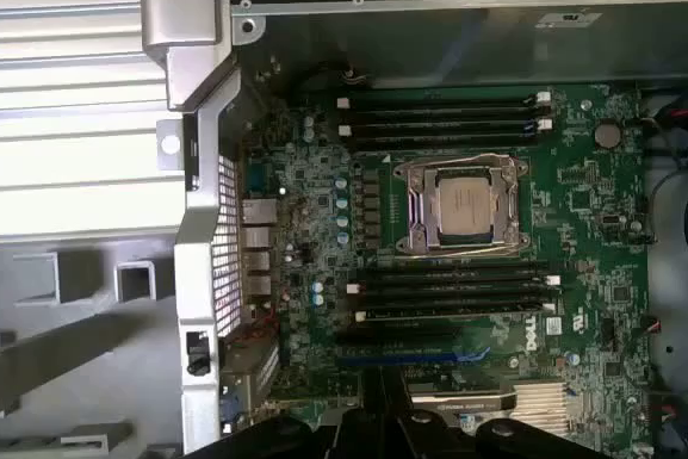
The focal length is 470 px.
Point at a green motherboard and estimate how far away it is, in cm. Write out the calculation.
Pixel: (345, 211)
Edge pixels: (271, 279), (646, 275)
Apparent size = sqrt((646 - 271)^2 + (279 - 275)^2) = 375 px
Physical size: about 28.7 cm
Depth = focal length * physical size / apparent size = 470 * 28.7 / 375 = 36.0 cm
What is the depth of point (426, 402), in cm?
29.1
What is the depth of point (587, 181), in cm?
35.7
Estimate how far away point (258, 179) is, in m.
0.354
